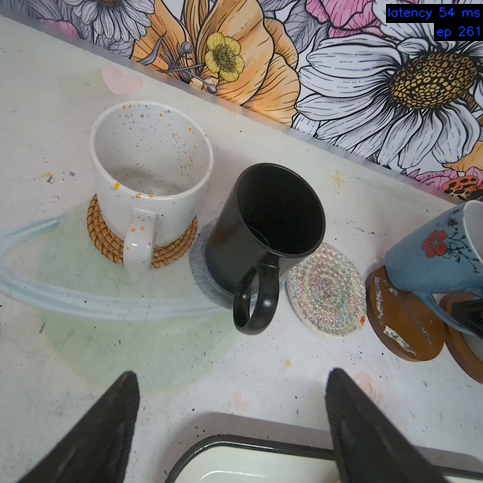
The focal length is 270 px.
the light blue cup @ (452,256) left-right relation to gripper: right
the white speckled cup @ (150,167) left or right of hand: left
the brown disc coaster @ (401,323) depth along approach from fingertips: 17.5 cm
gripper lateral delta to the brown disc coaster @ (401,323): right by 19.9 cm
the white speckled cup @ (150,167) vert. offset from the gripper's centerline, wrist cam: up by 1.9 cm
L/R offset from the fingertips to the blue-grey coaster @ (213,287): left by 1.9 cm
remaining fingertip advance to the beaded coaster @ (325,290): 18.8 cm
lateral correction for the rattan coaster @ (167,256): left by 6.4 cm
